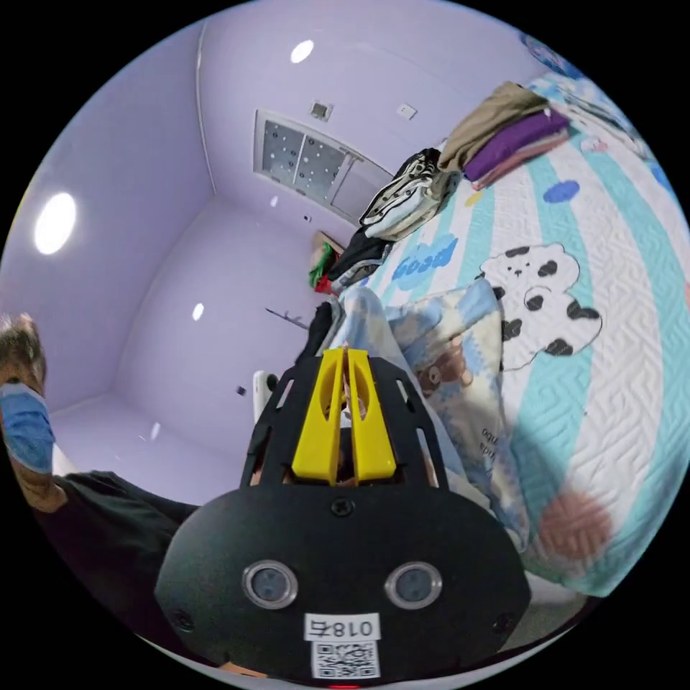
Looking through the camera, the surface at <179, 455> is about 209 cm away.
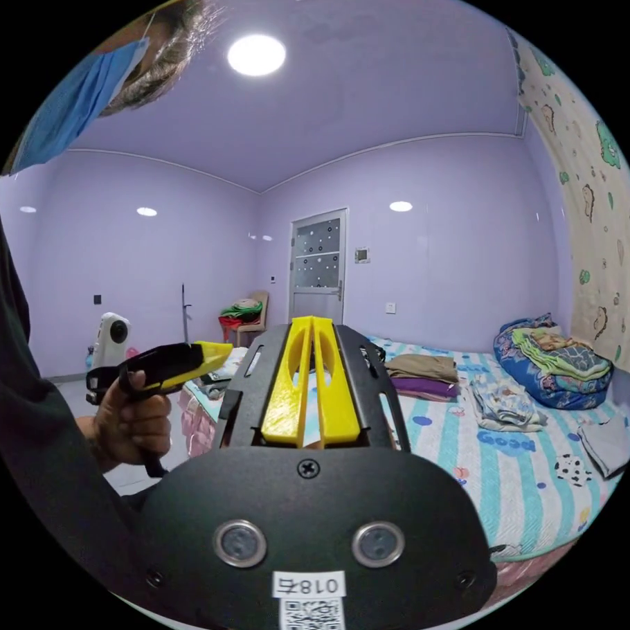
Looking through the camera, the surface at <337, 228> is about 214 cm away.
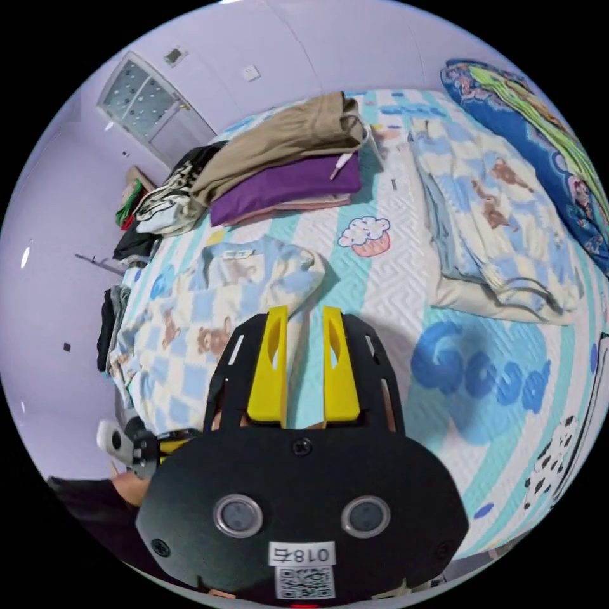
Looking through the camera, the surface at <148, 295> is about 45 cm away.
